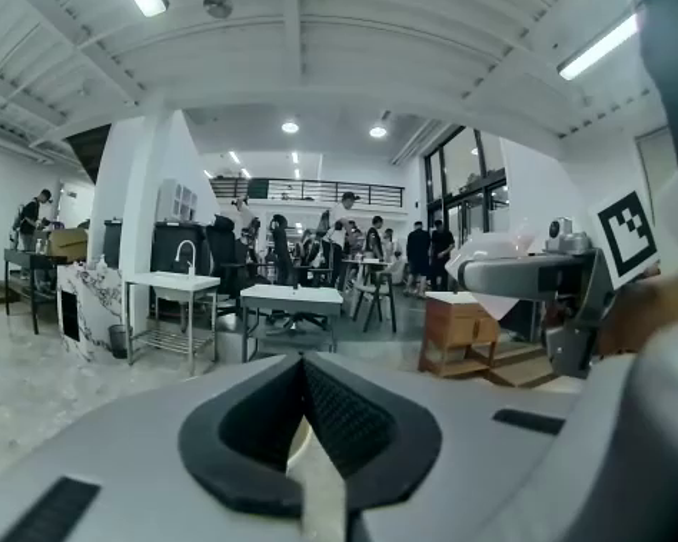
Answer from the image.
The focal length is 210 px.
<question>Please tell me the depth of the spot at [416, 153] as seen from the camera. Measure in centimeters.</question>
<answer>About 630.9 cm.</answer>
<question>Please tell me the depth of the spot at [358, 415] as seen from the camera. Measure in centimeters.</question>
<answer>About 8.5 cm.</answer>
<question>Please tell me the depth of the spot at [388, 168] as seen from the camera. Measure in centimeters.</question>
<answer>About 668.2 cm.</answer>
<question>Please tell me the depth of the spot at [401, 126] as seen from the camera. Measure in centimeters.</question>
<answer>About 561.5 cm.</answer>
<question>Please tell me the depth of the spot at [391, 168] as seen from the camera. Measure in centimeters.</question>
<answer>About 669.6 cm.</answer>
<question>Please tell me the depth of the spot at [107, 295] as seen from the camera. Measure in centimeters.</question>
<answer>About 124.8 cm.</answer>
